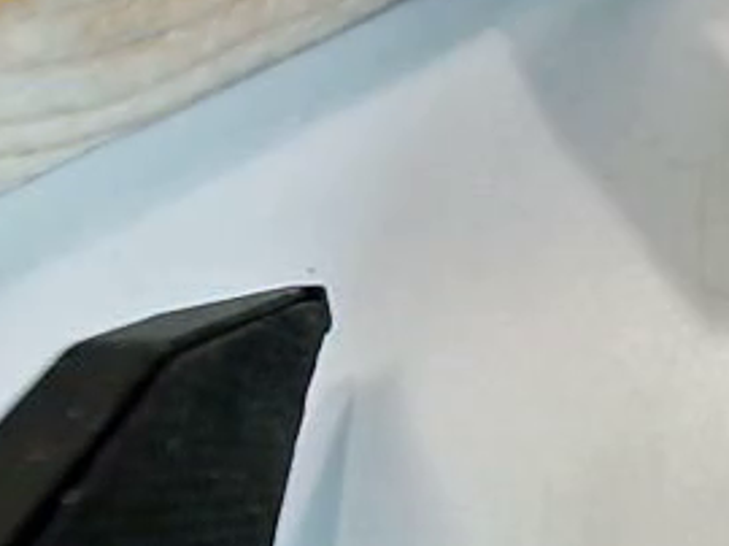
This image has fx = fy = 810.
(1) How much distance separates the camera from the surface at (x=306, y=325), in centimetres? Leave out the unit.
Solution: 9.6
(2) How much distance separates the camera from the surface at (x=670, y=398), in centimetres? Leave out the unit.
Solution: 10.1
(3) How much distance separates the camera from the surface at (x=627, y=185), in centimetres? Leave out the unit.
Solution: 11.8
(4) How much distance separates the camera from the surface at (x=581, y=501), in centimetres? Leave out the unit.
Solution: 10.0
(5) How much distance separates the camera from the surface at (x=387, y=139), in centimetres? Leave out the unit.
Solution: 13.9
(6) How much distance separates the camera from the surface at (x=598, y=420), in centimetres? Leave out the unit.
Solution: 10.3
